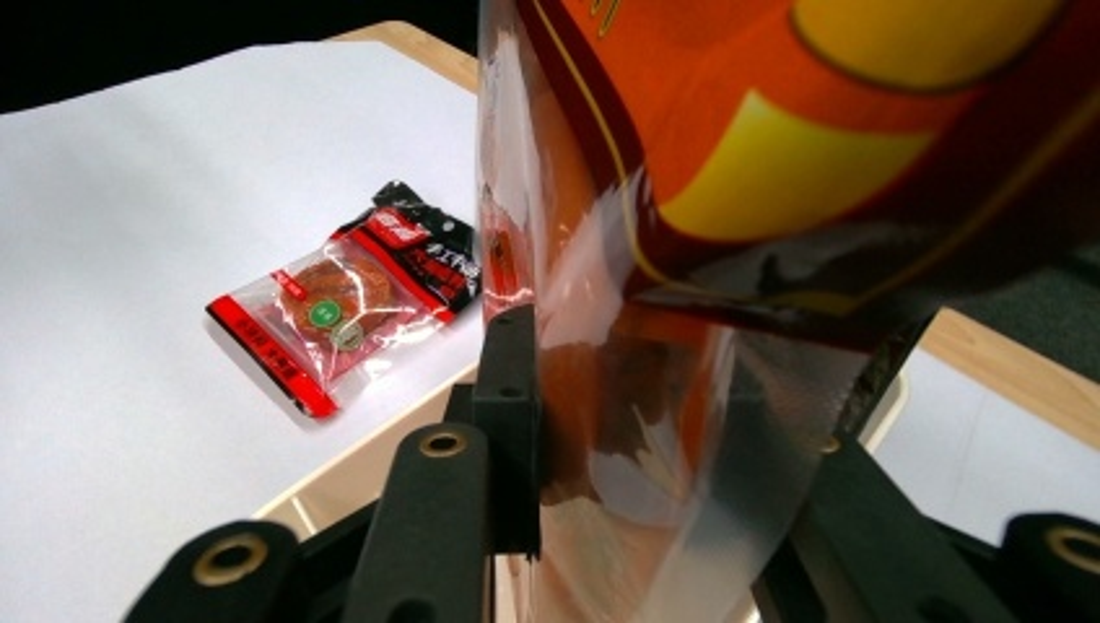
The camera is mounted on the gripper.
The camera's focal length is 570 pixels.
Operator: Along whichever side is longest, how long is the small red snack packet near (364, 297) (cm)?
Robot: 15.0cm.
